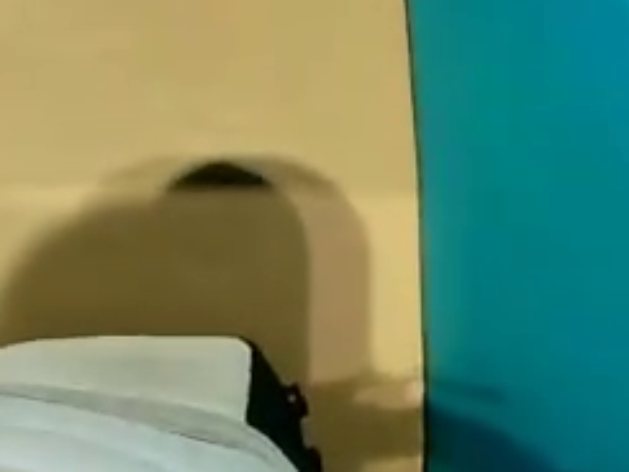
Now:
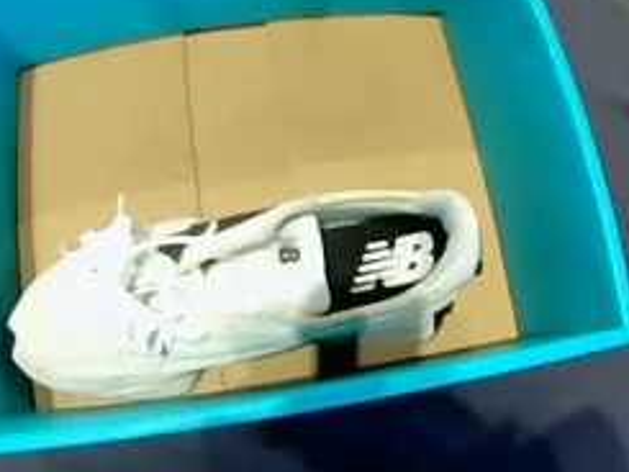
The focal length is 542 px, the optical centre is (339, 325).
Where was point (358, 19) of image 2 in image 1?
out of view
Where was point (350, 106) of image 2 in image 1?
[148, 62]
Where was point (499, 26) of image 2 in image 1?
out of view
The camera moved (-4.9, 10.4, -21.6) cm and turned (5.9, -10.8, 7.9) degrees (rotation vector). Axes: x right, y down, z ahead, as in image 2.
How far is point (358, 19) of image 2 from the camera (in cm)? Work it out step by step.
In image 1: out of view, so can't triangulate
Depth by eye: about 38.8 cm
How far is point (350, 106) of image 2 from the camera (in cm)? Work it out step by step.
In image 1: (148, 62)
Lens distortion: too large to triangulate
Depth by eye: about 38.2 cm
